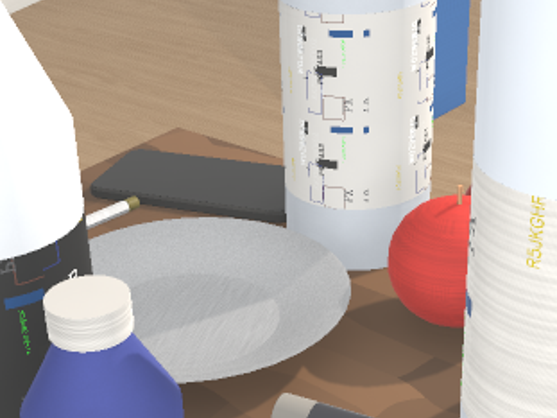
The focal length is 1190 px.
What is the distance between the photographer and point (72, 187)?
440 mm

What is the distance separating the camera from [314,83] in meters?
0.673

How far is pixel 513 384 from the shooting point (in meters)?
0.478

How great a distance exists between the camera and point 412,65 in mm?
672

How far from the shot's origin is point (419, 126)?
69.3cm

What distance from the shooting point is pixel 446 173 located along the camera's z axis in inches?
114.50

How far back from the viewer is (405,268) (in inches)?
24.79
